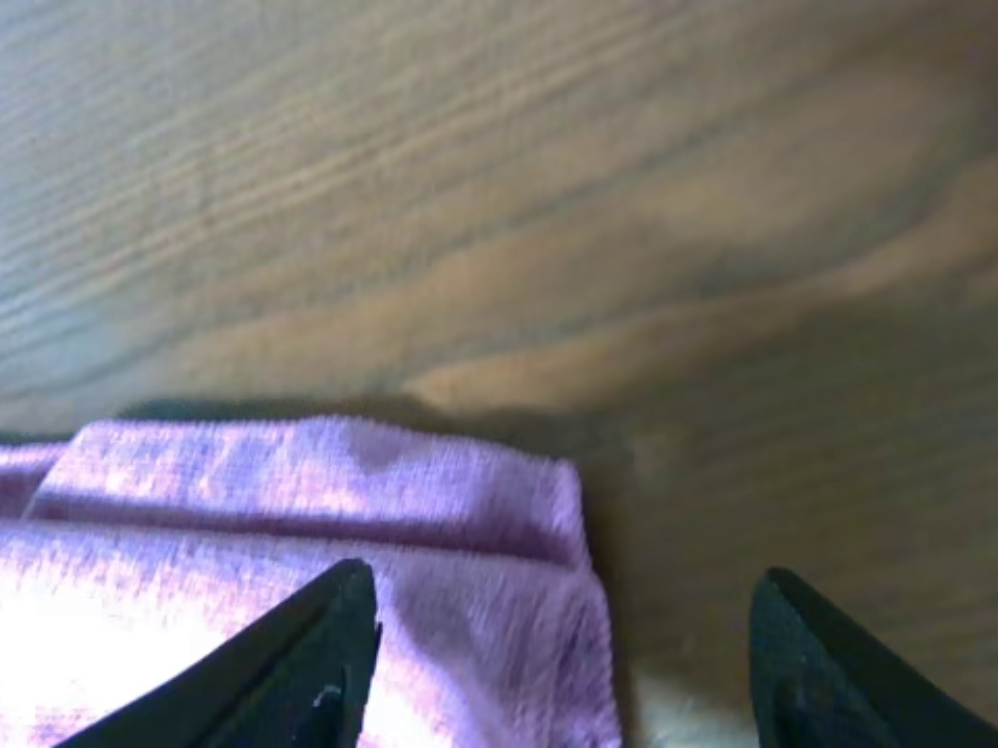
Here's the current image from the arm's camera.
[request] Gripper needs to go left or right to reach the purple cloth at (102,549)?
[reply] left
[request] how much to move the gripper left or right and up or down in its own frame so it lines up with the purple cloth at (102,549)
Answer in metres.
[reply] 0.095m to the left / 0.020m down
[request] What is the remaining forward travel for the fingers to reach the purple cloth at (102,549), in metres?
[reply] about 0.038m
